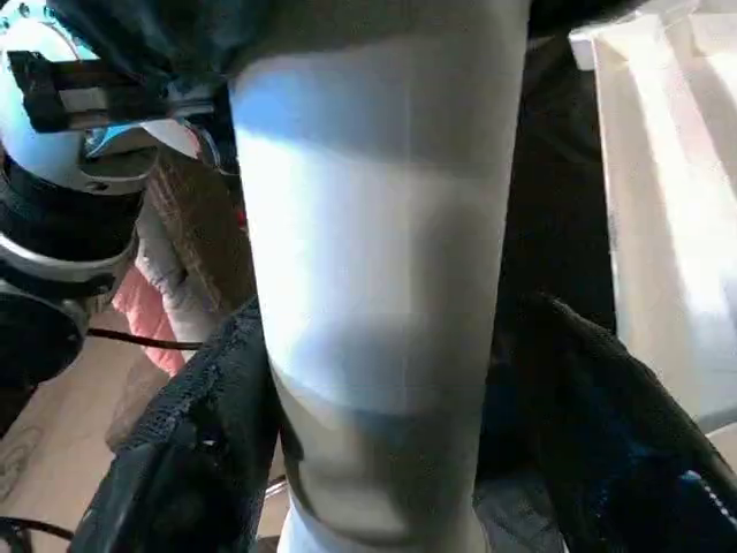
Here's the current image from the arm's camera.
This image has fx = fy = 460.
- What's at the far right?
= A white tray or box
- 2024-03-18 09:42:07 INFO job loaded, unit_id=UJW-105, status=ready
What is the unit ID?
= UJW-105
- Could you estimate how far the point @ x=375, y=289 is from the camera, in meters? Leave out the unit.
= 0.065
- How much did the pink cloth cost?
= I can't tell its price from a photo.
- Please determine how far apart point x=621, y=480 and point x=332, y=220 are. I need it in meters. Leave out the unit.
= 0.052
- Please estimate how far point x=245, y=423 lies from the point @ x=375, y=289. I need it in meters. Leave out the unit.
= 0.030
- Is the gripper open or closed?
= It's at least partly open, with its black jaws apart on either side of a white cylinder.
